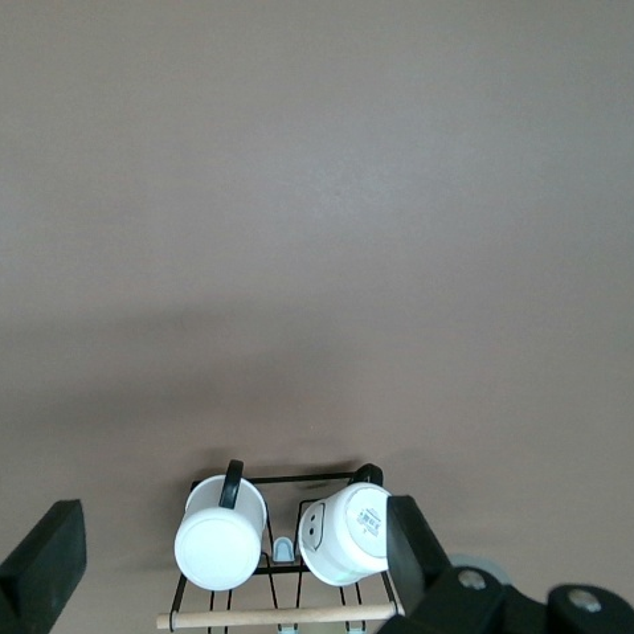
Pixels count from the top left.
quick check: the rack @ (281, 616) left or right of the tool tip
Right

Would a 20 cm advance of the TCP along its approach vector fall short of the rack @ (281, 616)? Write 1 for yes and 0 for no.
1

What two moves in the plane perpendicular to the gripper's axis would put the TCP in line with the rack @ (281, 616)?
Right 2.4 cm / down 26.2 cm

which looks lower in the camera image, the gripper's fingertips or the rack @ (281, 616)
The rack @ (281, 616)

